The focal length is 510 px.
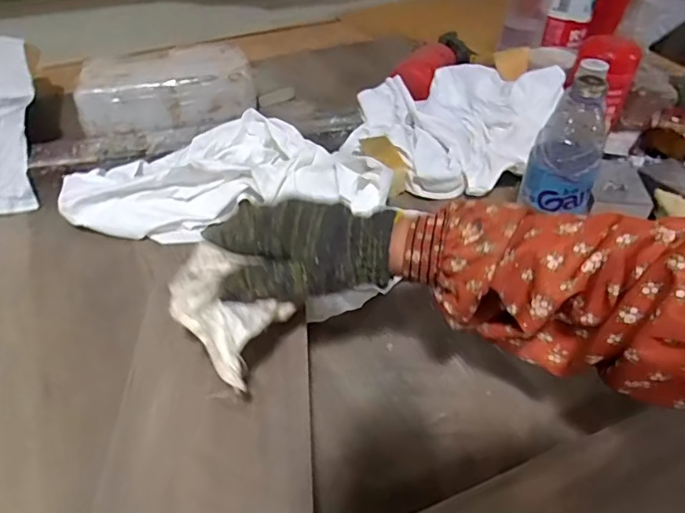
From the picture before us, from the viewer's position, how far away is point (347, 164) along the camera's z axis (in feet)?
2.051

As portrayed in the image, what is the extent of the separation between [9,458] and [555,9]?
99.1 cm

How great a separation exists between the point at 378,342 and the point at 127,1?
893mm

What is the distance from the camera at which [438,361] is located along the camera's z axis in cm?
47.6

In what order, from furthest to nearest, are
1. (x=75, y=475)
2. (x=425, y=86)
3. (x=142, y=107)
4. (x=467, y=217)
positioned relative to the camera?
(x=425, y=86) → (x=142, y=107) → (x=75, y=475) → (x=467, y=217)

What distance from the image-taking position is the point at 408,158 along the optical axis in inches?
26.02

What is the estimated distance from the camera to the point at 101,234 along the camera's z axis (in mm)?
598

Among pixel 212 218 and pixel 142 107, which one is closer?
pixel 212 218

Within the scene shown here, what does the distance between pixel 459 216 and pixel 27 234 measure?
0.526 meters

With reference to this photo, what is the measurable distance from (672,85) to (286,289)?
0.744 metres

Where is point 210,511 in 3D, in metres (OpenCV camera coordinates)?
(-0.082, 0.160, 0.317)

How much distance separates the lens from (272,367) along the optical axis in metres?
0.391

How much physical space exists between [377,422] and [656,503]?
0.204 meters

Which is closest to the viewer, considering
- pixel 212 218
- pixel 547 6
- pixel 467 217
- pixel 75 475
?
pixel 467 217

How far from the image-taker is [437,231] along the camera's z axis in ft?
1.187

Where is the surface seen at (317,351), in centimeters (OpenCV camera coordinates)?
(-2.3, 8.9, 47.7)

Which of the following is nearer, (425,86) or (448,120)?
(448,120)

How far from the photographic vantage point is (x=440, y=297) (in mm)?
374

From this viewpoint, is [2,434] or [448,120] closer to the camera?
[2,434]

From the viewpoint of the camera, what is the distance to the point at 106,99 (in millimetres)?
674

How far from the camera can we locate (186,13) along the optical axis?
104.8 centimetres

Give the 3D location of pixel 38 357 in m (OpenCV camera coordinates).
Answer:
(-0.281, 0.093, 0.469)

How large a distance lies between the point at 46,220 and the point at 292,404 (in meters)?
0.441
